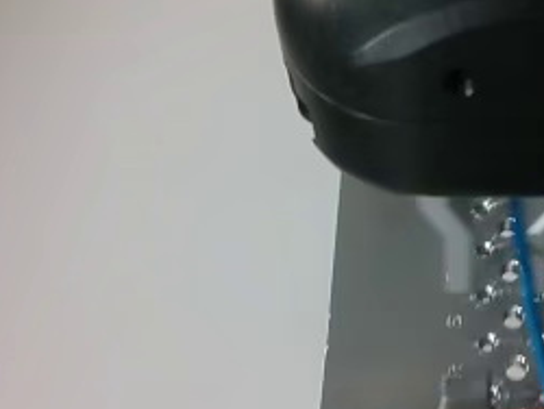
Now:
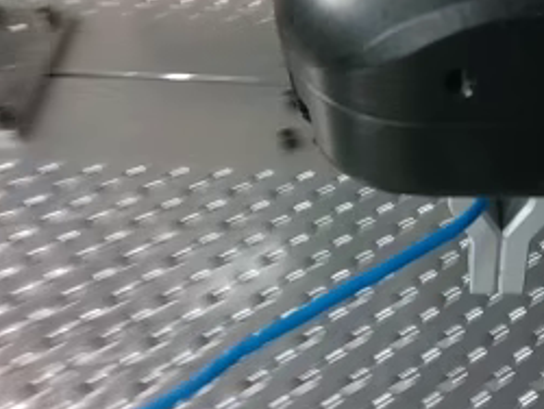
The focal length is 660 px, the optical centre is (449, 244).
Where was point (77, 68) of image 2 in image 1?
out of view
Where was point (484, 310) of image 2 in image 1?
out of view
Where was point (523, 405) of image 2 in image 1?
out of view
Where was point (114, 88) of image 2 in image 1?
out of view
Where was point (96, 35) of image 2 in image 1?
out of view
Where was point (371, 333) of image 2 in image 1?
out of view
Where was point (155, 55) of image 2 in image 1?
out of view
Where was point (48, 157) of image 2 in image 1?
out of view
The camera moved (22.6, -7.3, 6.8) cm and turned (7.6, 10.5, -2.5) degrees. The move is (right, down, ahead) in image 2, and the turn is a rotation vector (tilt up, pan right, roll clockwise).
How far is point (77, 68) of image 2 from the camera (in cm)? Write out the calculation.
Match in image 1: out of view, so can't triangulate
Depth by eye: about 35.9 cm
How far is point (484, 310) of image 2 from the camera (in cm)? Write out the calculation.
Match in image 1: out of view, so can't triangulate
Depth by eye: about 29.6 cm
